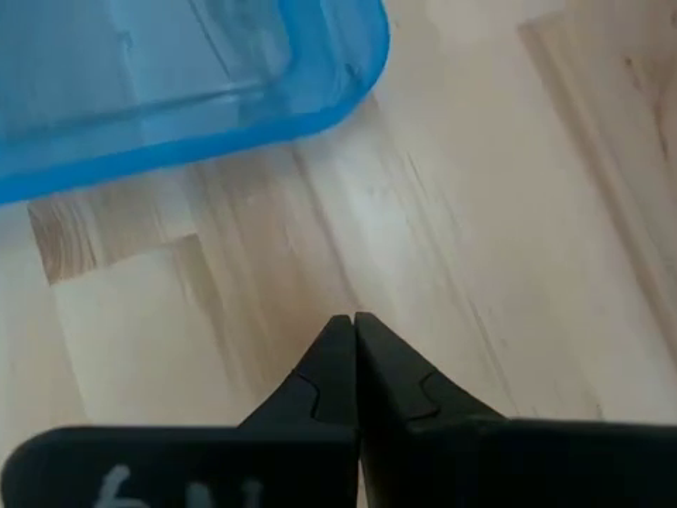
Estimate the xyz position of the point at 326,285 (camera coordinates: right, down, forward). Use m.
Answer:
(-0.004, 0.009, 0.129)

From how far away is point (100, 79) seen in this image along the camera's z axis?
132 mm

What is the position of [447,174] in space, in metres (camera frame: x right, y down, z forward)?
(0.031, -0.023, 0.137)

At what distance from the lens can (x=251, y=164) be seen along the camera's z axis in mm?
132

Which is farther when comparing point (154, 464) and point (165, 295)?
point (165, 295)

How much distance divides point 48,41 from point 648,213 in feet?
0.61

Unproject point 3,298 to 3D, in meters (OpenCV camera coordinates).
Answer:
(-0.094, 0.013, 0.121)

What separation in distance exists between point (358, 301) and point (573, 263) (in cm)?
6.2

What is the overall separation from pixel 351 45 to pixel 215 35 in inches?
1.64

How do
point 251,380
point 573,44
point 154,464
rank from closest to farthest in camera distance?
1. point 154,464
2. point 251,380
3. point 573,44

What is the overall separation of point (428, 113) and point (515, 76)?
0.097 feet

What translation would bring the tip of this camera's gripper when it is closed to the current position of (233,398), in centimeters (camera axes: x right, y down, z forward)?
(-3.0, 2.0, 1.3)

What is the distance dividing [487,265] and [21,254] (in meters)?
0.13

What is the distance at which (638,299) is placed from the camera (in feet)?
0.44

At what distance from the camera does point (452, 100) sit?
0.461 ft

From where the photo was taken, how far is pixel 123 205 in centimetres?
12.8

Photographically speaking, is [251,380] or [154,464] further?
[251,380]

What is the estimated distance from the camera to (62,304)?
0.12m

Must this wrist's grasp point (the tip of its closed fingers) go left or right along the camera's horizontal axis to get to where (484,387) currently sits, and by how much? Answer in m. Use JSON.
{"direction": "right", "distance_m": 0.038}

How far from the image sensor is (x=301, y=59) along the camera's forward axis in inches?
5.38

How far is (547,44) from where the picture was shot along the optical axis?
0.15m

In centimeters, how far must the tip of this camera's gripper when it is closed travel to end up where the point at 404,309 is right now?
2.6

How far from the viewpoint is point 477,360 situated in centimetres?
12.9

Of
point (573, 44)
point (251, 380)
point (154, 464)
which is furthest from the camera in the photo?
point (573, 44)

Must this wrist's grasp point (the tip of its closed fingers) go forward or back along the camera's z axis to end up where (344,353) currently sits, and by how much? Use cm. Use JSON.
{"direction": "back", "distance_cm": 2.7}

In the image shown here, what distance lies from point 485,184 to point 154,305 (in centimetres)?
10.1
